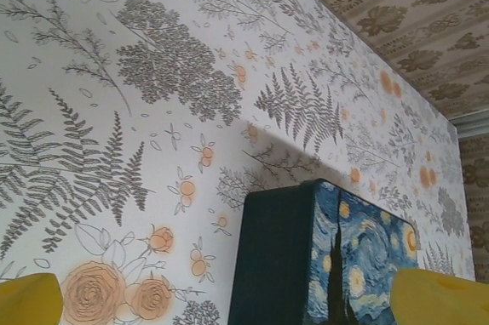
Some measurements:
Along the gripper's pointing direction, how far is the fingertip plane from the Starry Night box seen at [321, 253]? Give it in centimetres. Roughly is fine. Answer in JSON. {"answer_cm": 11}
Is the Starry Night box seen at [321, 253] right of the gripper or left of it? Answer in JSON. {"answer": "right"}
